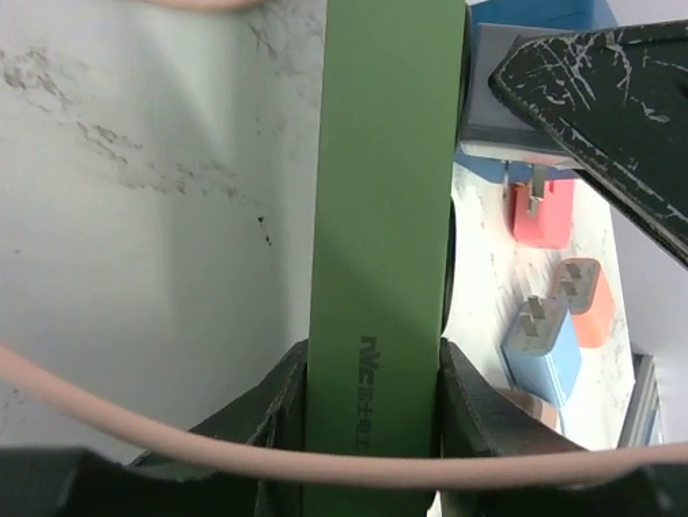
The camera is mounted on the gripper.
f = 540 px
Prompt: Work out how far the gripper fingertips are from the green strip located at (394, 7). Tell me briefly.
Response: The green strip located at (394, 7) is located 86 millimeters from the end effector's fingertips.

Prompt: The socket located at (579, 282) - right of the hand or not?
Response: Yep.

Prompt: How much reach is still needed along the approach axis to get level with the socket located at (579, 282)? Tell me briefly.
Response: The approach-axis offset between the TCP and the socket located at (579, 282) is 128 millimeters.

